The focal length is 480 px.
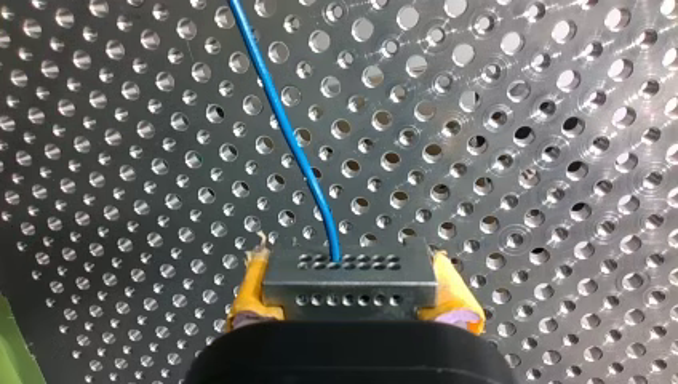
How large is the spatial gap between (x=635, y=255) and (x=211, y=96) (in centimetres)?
21.5

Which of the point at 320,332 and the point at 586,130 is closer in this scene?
the point at 320,332

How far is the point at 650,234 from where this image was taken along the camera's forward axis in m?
0.221

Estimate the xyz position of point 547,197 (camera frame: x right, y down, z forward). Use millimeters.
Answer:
(96, -4, 224)

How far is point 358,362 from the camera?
7.6cm

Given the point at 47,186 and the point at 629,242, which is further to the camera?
the point at 47,186

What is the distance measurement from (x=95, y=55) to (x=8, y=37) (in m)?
0.050

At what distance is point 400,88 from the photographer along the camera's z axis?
218mm

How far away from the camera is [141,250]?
277mm

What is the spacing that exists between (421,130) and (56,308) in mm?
253

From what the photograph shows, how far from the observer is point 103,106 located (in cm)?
24.9

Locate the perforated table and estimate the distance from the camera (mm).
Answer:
(520, 159), 219 mm

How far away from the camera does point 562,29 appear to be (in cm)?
19.7

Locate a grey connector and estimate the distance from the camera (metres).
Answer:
(349, 276), 0.113 metres

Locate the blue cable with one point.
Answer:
(283,119)

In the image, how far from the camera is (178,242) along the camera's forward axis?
270 millimetres

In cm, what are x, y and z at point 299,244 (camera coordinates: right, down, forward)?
(-2.2, 2.1, 25.6)

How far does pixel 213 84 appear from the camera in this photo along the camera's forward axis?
0.232m

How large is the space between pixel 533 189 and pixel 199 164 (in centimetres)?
16.6

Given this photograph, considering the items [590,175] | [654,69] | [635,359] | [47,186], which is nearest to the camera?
[654,69]
